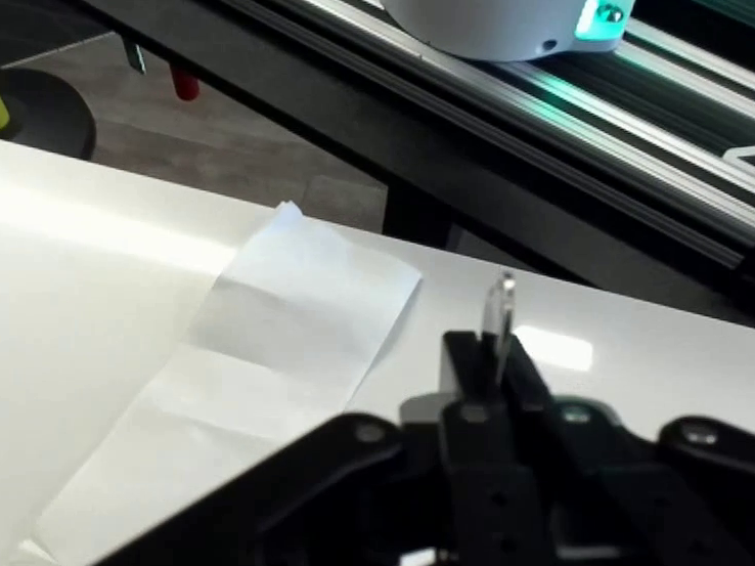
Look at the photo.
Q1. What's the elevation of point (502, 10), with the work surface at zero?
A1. 2.8 cm.

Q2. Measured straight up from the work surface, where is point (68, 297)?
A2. 0.0 cm.

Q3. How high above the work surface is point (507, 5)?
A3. 3.1 cm.

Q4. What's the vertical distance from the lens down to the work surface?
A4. 31.5 cm.

